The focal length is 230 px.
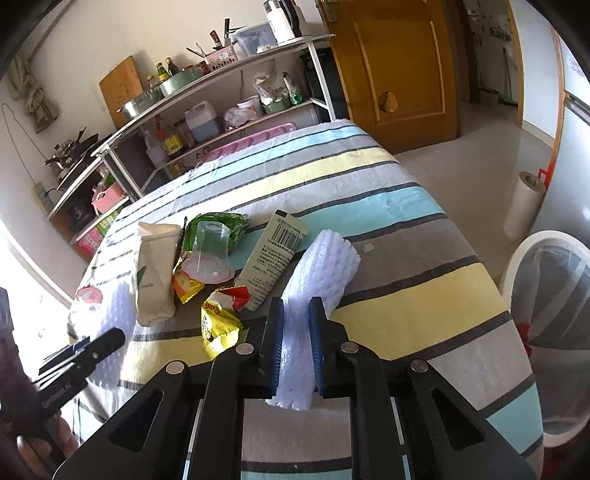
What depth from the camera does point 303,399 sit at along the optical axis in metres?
0.10

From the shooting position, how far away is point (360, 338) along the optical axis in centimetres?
12.6

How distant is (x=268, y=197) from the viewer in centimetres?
25.8

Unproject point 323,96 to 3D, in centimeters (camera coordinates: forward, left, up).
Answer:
(96.3, -15.1, 77.3)

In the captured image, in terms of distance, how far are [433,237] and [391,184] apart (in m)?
0.08

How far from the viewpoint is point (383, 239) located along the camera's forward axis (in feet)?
0.55

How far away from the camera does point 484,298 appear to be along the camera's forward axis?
0.11m

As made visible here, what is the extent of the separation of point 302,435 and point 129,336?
0.19 m

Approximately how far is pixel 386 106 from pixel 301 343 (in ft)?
4.04

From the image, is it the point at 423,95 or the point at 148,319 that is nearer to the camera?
the point at 148,319

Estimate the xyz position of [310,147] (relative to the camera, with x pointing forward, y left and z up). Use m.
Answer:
(0.316, -0.025, 0.150)

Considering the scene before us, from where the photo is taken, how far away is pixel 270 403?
0.334ft

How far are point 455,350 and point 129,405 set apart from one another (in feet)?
0.51

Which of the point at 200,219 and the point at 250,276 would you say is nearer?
the point at 250,276

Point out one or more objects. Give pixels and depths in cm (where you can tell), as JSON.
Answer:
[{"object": "white mesh-lined bin", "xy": [549, 325]}, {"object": "tabletop", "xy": [405, 229], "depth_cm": 16.7}, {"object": "barcode", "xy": [287, 235], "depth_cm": 17.8}]

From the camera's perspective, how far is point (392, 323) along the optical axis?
0.409ft

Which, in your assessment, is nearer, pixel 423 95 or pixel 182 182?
pixel 182 182

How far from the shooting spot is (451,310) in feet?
0.37
